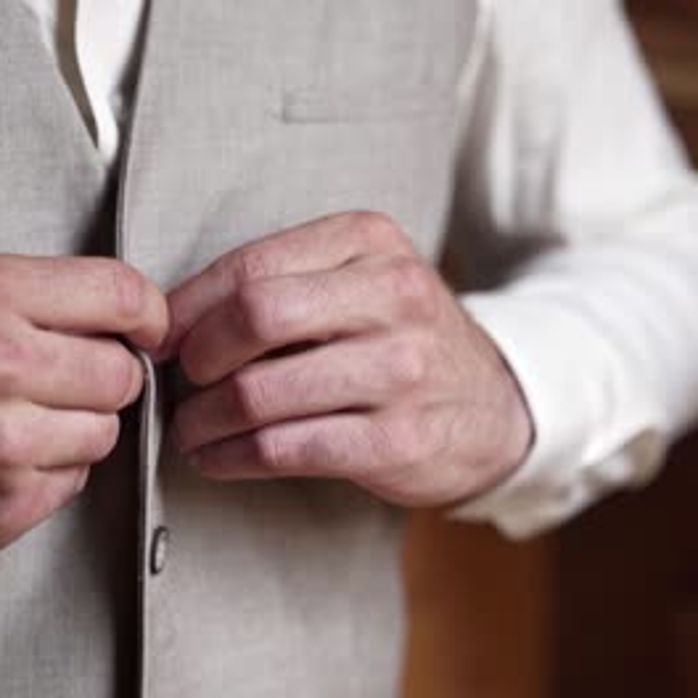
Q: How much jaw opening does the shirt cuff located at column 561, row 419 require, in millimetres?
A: 86 millimetres.
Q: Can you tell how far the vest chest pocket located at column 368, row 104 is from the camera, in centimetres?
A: 100.3 centimetres.
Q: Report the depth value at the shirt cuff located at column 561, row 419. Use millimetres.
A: 1058 millimetres.
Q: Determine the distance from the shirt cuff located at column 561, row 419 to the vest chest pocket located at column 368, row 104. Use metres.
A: 0.151 metres.
